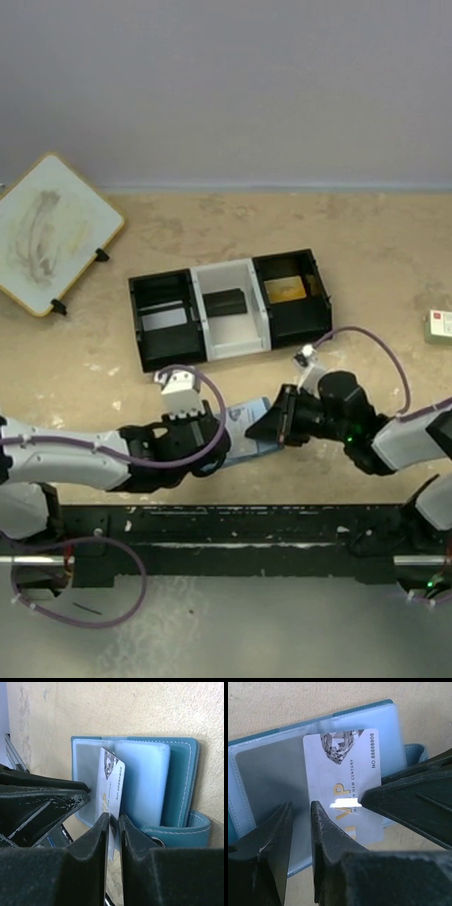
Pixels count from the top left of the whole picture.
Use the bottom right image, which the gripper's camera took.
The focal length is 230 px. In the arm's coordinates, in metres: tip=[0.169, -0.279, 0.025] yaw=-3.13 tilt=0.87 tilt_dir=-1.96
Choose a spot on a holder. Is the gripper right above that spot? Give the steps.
Holder: pixel (264, 778)
Where the gripper would land: (296, 804)
Error right in the image ≈ -0.023 m
Error up in the image ≈ 0.018 m
Image right, in the arm's axes = (cos(yaw), sin(yaw)) = (cos(-3.13), sin(-3.13)) = (-1.000, -0.012)
Image up, in the arm's axes = (-sin(yaw), cos(yaw)) = (0.012, -1.000)
Move = error right × image right + error up × image up = -0.023 × (-1.000, -0.012) + 0.018 × (0.012, -1.000) = (0.023, -0.018) m
New position = tip + move = (0.169, -0.279) + (0.023, -0.018) = (0.192, -0.297) m
Distance to move = √(0.023² + (-0.018)²) = 0.029 m
Lined up (within 0.02 m)? 0.029 ≥ 0.02, so no
